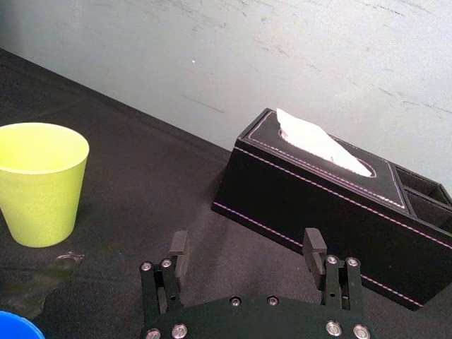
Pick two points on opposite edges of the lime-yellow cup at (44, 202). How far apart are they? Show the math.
Physical span ≈ 9.5 cm
Endpoints: (44, 123), (44, 246)
Apparent span = 246 - 123 = 123 px
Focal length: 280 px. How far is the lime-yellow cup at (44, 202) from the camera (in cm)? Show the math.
Distance from the camera = focal length × physical span / apparent span = 280 × 9.5 / 123 = 21.6 cm
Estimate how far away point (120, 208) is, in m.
0.275
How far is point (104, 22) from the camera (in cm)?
69.4
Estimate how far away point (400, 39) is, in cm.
51.0
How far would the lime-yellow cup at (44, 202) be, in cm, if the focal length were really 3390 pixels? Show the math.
Distance from the camera = focal length × physical span / apparent span = 3390 × 9.5 / 123 = 261.8 cm
